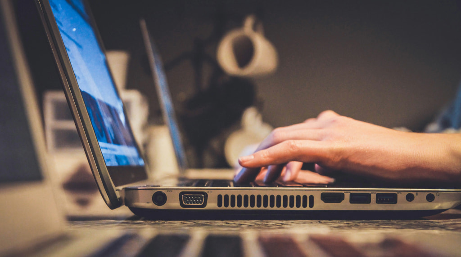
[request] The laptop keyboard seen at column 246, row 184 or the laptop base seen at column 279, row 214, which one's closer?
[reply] The laptop base.
